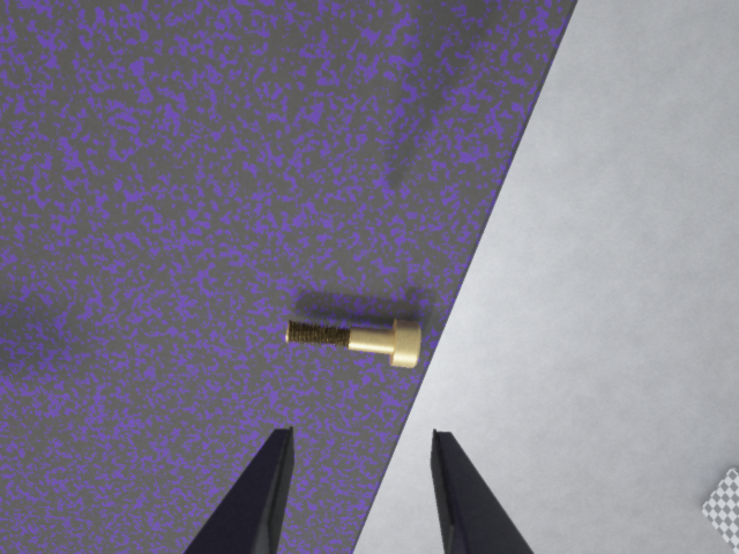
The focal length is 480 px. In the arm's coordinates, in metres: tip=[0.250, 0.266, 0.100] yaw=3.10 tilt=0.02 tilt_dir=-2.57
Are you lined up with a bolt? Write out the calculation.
Bolt: at (364, 339)
Spot straight below the gripper: (362, 342)
Error right in the picture ≈ 0.001 m
Error up in the picture ≈ 0.001 m
Picture right, in the arm's axes = (cos(yaw), sin(yaw)) = (cos(3.10), sin(3.10)) = (-0.999, 0.042)
Picture up, in the arm's axes = (-sin(yaw), cos(yaw)) = (-0.042, -0.999)
Move = error right × picture right + error up × picture up = 0.001 × (-0.999, 0.042) + 0.001 × (-0.042, -0.999) = (-0.001, -0.001) m
New position = tip + move = (0.250, 0.266) + (-0.001, -0.001) = (0.249, 0.265) m
Distance to move = √((-0.001)² + (-0.001)²) = 0.001 m
Lined up (within 0.02 m)? 0.001 < 0.02, so yes
